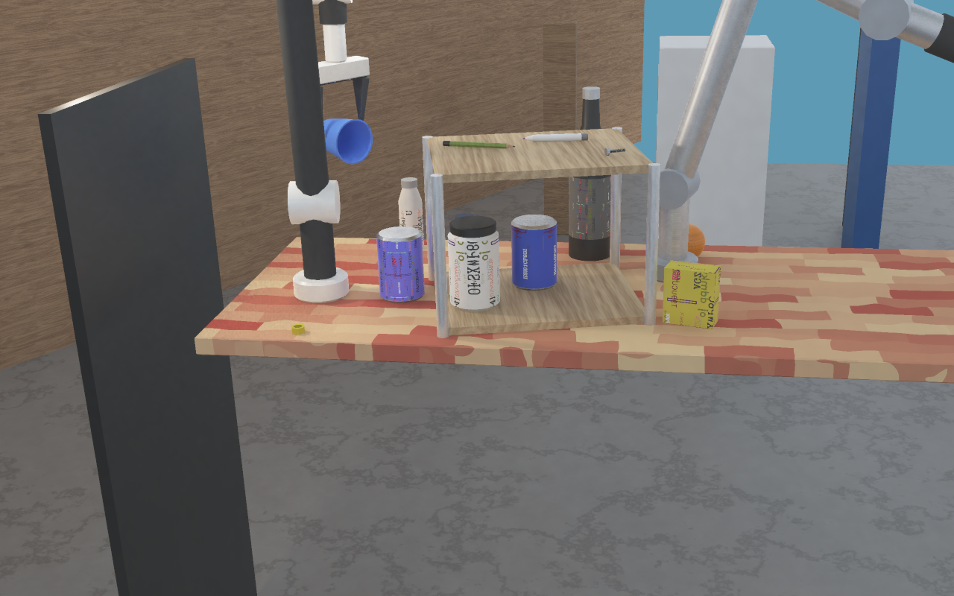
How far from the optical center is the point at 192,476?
2.115 metres

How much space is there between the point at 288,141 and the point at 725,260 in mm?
2970

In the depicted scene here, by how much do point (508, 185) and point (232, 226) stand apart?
1835 millimetres

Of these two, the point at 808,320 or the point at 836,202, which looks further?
the point at 836,202

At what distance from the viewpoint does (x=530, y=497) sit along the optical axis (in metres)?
2.910

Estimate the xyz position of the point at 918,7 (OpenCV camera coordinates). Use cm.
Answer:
(60.3, -39.7, 150.8)

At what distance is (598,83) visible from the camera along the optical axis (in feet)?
20.749

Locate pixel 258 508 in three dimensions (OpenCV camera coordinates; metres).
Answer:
(-0.574, 0.552, 2.895)

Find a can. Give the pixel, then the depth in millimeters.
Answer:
[534,252], 1770 millimeters

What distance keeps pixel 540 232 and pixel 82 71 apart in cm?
260.0

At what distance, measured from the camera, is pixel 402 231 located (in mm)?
1794

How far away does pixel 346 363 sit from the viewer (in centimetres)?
375.7

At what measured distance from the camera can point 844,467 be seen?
9.878 feet

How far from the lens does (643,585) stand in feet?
8.315

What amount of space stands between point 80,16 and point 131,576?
248.6 cm

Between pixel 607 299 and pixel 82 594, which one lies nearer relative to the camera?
pixel 607 299

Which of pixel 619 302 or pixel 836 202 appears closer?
pixel 619 302

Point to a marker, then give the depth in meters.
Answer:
(557, 137), 1.751 meters

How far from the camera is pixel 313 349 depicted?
1660 millimetres
